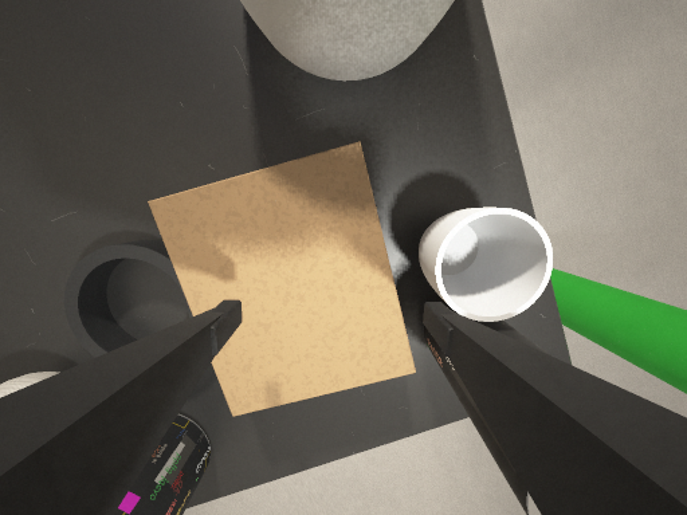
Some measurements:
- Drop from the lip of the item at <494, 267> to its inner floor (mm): 59
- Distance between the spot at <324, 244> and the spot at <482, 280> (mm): 111
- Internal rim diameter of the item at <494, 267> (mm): 55
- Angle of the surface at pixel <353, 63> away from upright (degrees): 5
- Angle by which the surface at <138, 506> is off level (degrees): 90
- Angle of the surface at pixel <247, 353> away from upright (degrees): 90
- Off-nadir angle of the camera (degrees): 11
